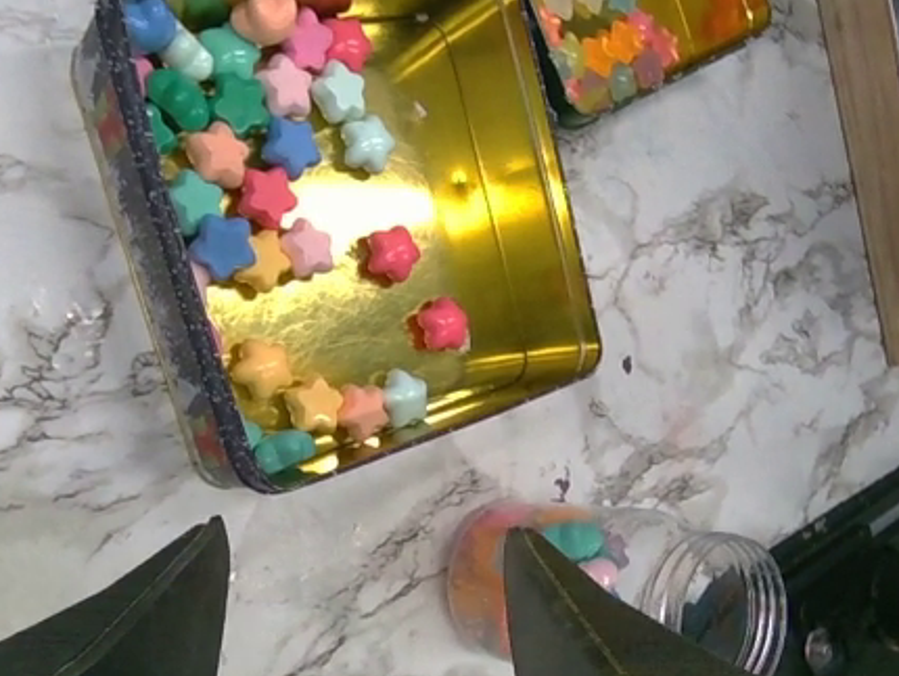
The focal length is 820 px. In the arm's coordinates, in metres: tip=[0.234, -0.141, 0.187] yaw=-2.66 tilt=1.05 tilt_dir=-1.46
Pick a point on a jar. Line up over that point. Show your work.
Jar: pixel (615, 541)
Where the gripper would land: (123, 521)
Gap right in the picture ≈ 0.162 m
Gap up in the picture ≈ -0.008 m
Picture right, in the arm's axes = (cos(yaw), sin(yaw)) = (cos(-2.66), sin(-2.66)) = (-0.886, -0.463)
Picture up, in the arm's axes = (-sin(yaw), cos(yaw)) = (0.463, -0.886)
Move = gap right × picture right + gap up × picture up = 0.162 × (-0.886, -0.463) + (-0.008) × (0.463, -0.886) = (-0.147, -0.068) m
Goal = tip + move = (0.234, -0.141) + (-0.147, -0.068) = (0.087, -0.209) m
Length of the move = √((-0.147)² + (-0.068)²) = 0.162 m
Lined up before the move (within 0.02 m)? 0.162 ≥ 0.02, so no
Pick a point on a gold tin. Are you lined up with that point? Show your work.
Gold tin: pixel (471, 181)
Where the gripper would land: (123, 521)
Gap right in the picture ≈ 0.142 m
Gap up in the picture ≈ 0.149 m
Picture right, in the arm's axes = (cos(yaw), sin(yaw)) = (cos(-2.66), sin(-2.66)) = (-0.886, -0.463)
Picture up, in the arm's axes = (-sin(yaw), cos(yaw)) = (0.463, -0.886)
Move = gap right × picture right + gap up × picture up = 0.142 × (-0.886, -0.463) + 0.149 × (0.463, -0.886) = (-0.057, -0.198) m
Goal = tip + move = (0.234, -0.141) + (-0.057, -0.198) = (0.177, -0.339) m
Length of the move = √((-0.057)² + (-0.198)²) = 0.206 m
Lined up (within 0.02 m)? 0.206 ≥ 0.02, so no
